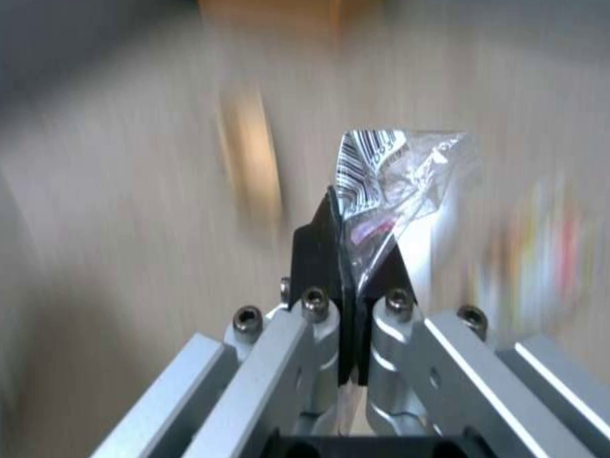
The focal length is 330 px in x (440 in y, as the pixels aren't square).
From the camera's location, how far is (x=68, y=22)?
2.064 ft

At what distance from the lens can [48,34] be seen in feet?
1.984

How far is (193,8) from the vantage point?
873 mm

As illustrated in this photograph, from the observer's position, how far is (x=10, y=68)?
0.571 m

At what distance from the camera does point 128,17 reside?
2.385 ft

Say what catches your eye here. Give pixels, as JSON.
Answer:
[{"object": "clear crinkled wrapper", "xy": [393, 165]}]

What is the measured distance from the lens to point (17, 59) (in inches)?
22.53

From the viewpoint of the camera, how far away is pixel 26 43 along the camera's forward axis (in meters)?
0.580

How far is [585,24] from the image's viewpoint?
2.264ft
